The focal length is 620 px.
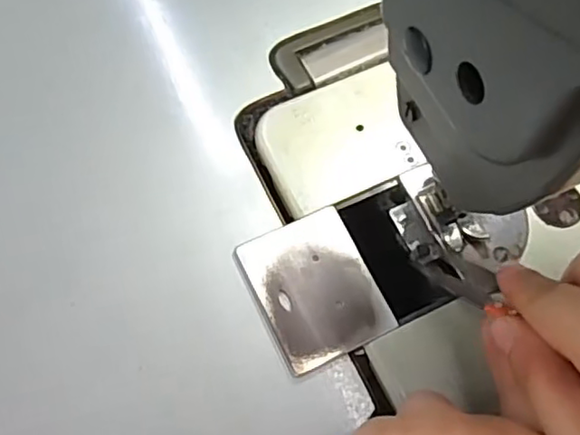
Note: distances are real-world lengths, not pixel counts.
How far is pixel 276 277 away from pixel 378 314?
1.86 inches

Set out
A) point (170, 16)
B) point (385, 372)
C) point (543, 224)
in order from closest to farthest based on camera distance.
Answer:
point (385, 372) < point (543, 224) < point (170, 16)

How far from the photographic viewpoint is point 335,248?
0.28 meters

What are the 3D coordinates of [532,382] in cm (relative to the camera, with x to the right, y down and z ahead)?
(8.0, 5.5, 20.3)

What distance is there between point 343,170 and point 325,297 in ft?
0.21

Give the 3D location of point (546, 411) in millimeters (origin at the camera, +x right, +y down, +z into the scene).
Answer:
(82, 62, 197)

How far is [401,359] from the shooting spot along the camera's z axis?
0.26 metres

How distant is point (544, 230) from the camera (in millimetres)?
285

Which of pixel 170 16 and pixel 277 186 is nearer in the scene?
pixel 277 186

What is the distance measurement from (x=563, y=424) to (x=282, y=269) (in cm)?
12.8

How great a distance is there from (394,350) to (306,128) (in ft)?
0.38

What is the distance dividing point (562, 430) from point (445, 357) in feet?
0.24

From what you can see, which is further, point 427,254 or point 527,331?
point 427,254

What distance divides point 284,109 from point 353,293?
10.0 centimetres

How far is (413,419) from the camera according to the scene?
20.2 centimetres

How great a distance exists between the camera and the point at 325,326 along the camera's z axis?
0.866 feet

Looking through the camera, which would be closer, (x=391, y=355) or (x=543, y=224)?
(x=391, y=355)

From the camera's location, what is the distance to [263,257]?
275 millimetres

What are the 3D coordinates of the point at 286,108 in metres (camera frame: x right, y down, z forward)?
(-0.002, -0.055, 0.309)

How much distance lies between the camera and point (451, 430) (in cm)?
19.5

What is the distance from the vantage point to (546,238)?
28.3cm

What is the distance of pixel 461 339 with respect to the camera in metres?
0.26

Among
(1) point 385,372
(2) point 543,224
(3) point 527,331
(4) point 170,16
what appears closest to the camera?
(3) point 527,331
